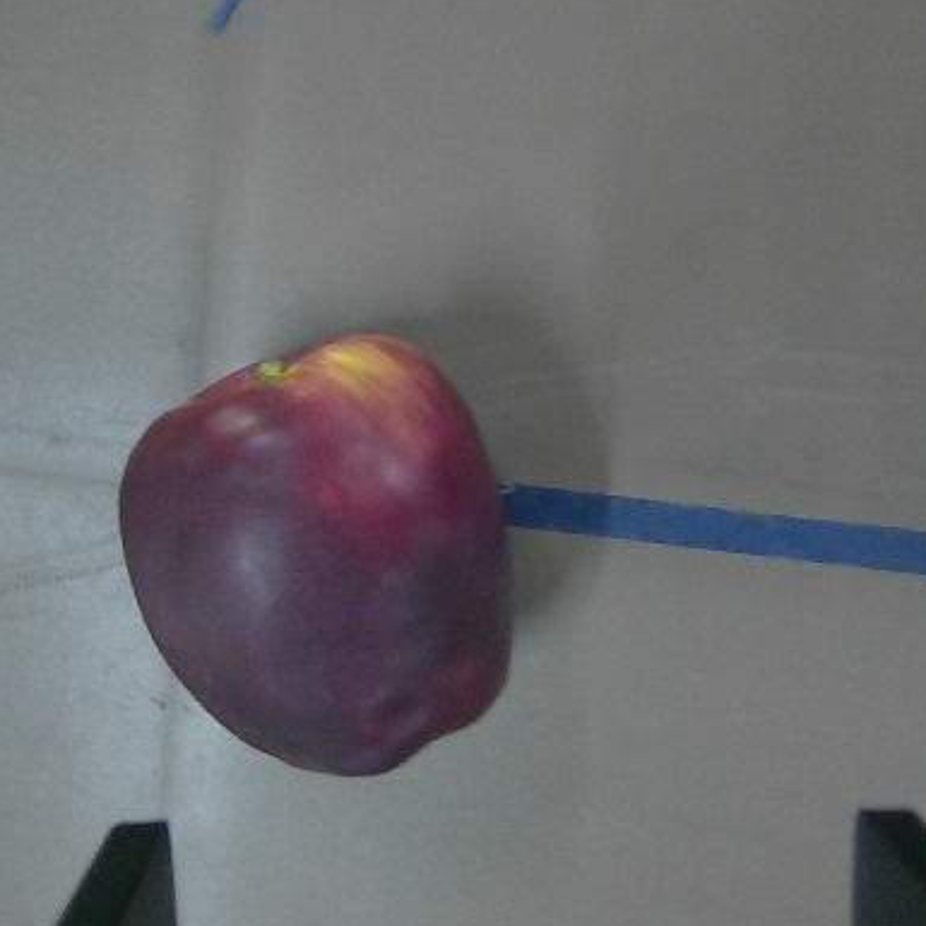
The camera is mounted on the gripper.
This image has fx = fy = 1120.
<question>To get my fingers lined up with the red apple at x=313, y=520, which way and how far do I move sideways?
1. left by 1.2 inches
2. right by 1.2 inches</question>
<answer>1</answer>
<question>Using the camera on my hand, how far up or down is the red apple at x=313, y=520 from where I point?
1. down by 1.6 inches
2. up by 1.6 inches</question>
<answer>2</answer>
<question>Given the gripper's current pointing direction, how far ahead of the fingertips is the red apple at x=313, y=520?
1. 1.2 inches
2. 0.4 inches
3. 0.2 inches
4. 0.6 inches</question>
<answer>1</answer>
